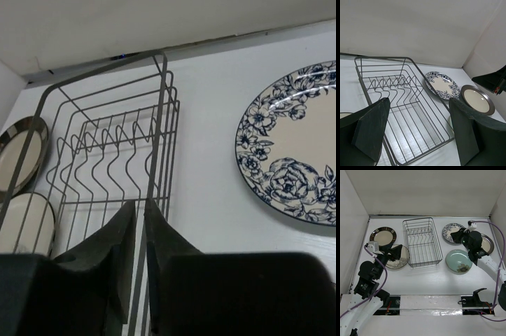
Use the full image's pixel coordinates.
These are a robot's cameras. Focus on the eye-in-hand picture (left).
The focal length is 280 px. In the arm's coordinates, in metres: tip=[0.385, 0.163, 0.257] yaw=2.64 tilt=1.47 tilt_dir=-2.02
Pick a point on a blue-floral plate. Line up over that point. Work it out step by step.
Blue-floral plate: at (317, 154)
Going straight down, the gripper lands at: (239, 281)
Offset right in the picture ≈ 0.120 m
Offset up in the picture ≈ 0.129 m
Picture right, in the arm's axes = (cos(yaw), sin(yaw)) = (cos(2.64), sin(2.64)) = (-0.877, 0.481)
Picture up, in the arm's axes = (-sin(yaw), cos(yaw)) = (-0.481, -0.877)
Move = offset right * picture right + offset up * picture up = 0.120 * (-0.877, 0.481) + 0.129 * (-0.481, -0.877) = (-0.167, -0.055) m
New position = tip + move = (0.385, 0.163) + (-0.167, -0.055) = (0.218, 0.108) m
Length of the move = sqrt((-0.167)^2 + (-0.055)^2) = 0.176 m
Lined up to begin with (within 0.02 m)? 0.176 >= 0.02, so no
